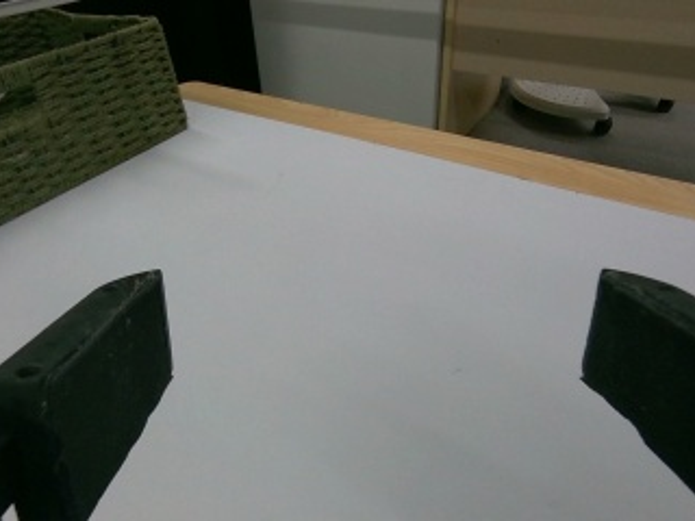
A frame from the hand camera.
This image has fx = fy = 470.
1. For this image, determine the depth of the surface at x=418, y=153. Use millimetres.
507 mm
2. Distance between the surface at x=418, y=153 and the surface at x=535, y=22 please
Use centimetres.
104.4 cm
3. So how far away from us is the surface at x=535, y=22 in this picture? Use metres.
1.292 m
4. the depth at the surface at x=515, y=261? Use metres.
0.341 m
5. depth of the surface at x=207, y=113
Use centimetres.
58.1 cm
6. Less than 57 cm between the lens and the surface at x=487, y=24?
no
